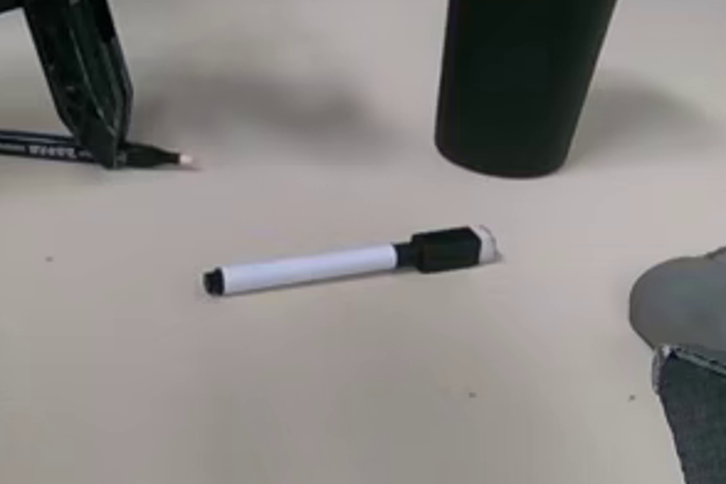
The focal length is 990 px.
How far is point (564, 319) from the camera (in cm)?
33.7
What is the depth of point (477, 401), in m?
0.298
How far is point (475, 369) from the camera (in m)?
0.312
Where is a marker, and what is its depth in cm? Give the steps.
Location: (448, 250)
Endpoints: (206, 285), (495, 243)
Size in the image = sqrt((495 - 206)**2 + (285 - 243)**2) = 292 px
Actual size ~ 10.9 cm
Depth = focal length * actual size / size in the image = 990 * 10.9 / 292 = 37.0 cm
